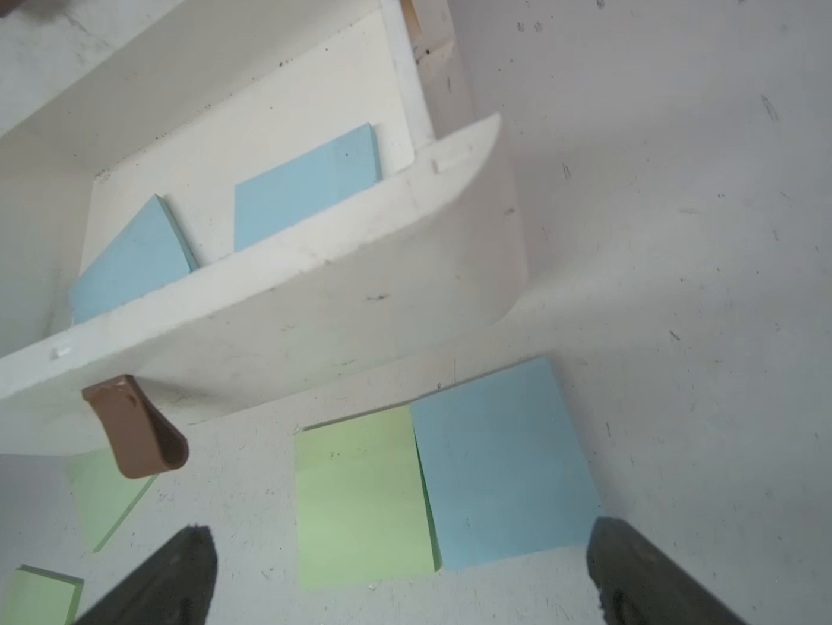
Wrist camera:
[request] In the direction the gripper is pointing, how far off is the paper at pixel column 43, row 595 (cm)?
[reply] 9.9cm
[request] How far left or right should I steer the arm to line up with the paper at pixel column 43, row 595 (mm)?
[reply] left 229mm
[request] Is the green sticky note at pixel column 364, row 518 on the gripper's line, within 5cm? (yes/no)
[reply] no
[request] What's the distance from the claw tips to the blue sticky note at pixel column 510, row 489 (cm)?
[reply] 11.4cm
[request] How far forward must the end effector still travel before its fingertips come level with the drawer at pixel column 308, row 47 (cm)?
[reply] 17.4cm
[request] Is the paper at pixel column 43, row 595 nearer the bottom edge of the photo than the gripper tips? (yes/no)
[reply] yes
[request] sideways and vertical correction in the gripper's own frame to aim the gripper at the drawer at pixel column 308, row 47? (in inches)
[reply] left 1.4in; up 4.2in
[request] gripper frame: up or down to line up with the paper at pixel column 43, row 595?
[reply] down
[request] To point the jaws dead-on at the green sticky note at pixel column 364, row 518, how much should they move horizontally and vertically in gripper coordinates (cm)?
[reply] left 0.7cm; down 9.8cm
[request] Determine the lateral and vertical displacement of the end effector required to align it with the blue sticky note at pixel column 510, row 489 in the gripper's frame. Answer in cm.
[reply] right 6.1cm; down 6.6cm
